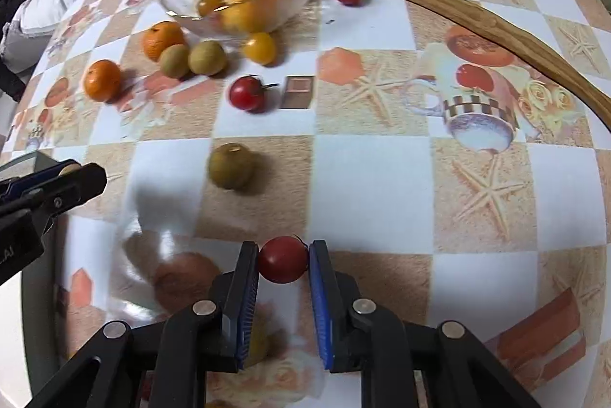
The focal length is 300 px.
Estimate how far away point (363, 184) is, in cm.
15.2
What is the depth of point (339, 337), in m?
0.066
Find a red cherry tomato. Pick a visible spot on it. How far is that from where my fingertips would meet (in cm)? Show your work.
Where the fingertips would meet: at (284, 258), depth ≈ 12.9 cm
Red cherry tomato: at (283, 260), depth ≈ 11.5 cm
Ahead = object depth - fingertip depth = 11.5 - 12.9 = -1.4 cm
Right of the fingertips ≈ 0.0 cm
Down from the fingertips ≈ -0.3 cm
Total distance = sqrt(ahead^2 + right^2 + down^2) = sqrt((-1.4)^2 + 0.0^2 + (-0.3)^2) = 1.4 cm
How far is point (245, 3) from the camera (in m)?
0.155
